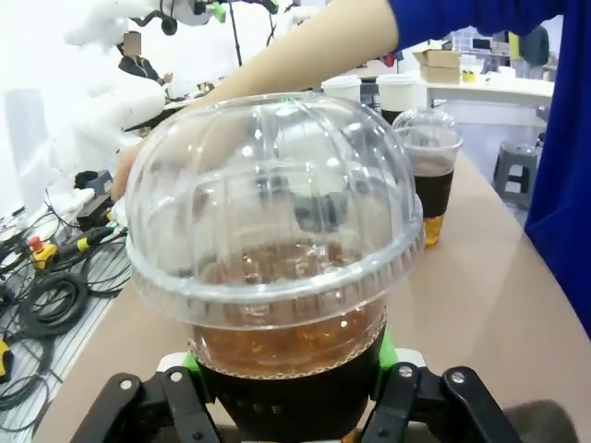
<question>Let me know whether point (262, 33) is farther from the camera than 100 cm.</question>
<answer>Yes</answer>
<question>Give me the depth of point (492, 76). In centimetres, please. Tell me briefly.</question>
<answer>The z-distance from the camera to point (492, 76) is 163.0 cm.</answer>
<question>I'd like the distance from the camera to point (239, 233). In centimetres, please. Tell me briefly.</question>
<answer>From where the picture was taken, point (239, 233) is about 8.2 cm away.</answer>
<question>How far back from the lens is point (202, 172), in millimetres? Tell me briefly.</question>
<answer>In camera coordinates, point (202, 172) has a depth of 84 mm.</answer>
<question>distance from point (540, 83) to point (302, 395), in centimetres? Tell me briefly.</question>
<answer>Going straight from point (540, 83) to point (302, 395) covers 253.5 cm.</answer>
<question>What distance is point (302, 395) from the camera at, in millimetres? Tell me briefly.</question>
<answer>The distance from the camera to point (302, 395) is 91 mm.</answer>
